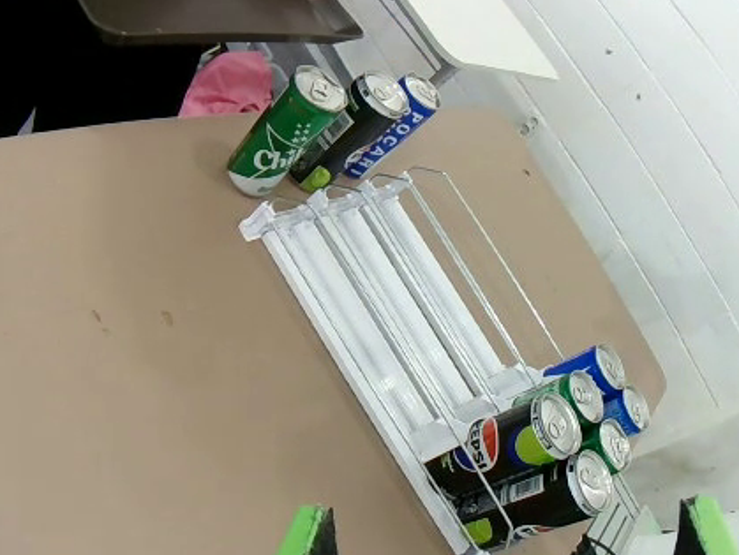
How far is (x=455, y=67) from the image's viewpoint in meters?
1.151

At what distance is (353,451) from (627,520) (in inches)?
27.93

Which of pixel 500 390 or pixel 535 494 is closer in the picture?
pixel 535 494

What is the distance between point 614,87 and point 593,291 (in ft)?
3.120

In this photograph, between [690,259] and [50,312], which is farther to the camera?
[690,259]

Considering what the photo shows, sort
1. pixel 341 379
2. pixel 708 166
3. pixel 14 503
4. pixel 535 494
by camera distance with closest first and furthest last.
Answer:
pixel 14 503 → pixel 535 494 → pixel 341 379 → pixel 708 166

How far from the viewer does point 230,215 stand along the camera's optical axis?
1.856 feet

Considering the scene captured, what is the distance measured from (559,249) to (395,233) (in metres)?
0.388

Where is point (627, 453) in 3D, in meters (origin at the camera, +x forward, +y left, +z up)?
(0.535, -0.234, -0.159)

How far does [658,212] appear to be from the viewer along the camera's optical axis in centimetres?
169.9

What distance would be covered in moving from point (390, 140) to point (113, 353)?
1.198 feet

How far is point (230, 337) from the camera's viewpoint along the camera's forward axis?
1.650 ft

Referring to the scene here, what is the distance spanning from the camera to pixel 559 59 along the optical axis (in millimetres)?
1761

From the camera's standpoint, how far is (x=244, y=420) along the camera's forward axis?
1.554 feet

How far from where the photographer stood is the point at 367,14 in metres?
2.028

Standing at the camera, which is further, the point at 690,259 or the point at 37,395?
the point at 690,259

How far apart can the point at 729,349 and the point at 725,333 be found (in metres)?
0.051

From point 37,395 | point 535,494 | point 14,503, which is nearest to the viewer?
point 14,503

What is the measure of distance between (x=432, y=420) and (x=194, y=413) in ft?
0.798

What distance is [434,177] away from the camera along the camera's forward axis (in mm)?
827

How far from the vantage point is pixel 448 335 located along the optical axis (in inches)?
26.49

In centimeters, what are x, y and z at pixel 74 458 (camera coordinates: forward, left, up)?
(37.5, 19.3, -11.4)

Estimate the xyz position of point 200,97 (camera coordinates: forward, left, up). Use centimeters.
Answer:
(168.1, 46.8, 49.7)
